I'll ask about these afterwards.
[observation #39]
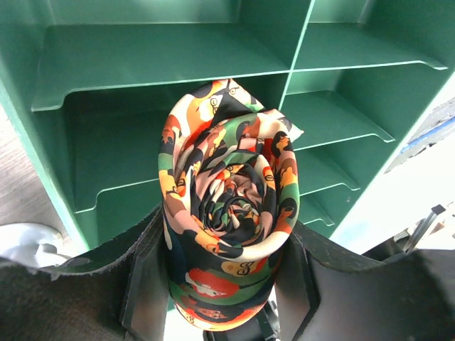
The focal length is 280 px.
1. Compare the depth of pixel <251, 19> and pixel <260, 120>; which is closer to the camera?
Pixel <260, 120>
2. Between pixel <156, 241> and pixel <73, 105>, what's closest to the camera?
Pixel <156, 241>
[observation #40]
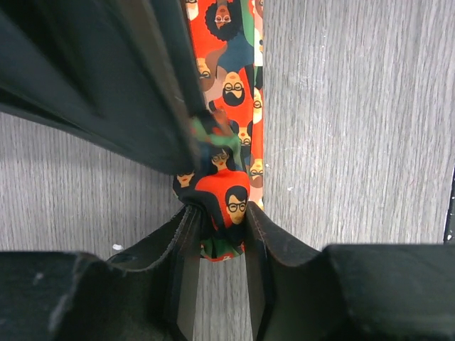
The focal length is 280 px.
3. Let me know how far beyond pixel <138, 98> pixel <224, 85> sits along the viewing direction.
6.3 centimetres
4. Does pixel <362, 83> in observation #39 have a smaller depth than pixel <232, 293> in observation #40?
No
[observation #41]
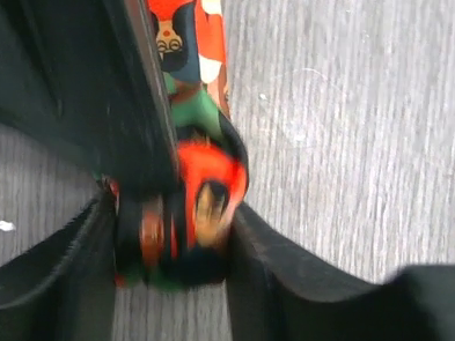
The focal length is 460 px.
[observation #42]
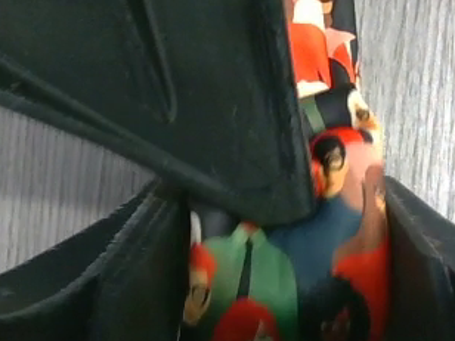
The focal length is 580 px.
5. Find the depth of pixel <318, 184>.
11.2 centimetres
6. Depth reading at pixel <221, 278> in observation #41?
12.7 centimetres
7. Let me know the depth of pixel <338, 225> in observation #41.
15.9 centimetres
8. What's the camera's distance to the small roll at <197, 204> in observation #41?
12.0 centimetres
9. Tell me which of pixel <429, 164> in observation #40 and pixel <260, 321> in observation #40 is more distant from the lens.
Pixel <429, 164> in observation #40
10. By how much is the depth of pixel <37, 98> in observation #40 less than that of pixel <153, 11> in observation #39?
8.2 centimetres
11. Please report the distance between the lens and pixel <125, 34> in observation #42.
9.0 centimetres
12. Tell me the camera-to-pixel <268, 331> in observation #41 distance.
7.5 centimetres
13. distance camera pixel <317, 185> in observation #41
15.7 centimetres
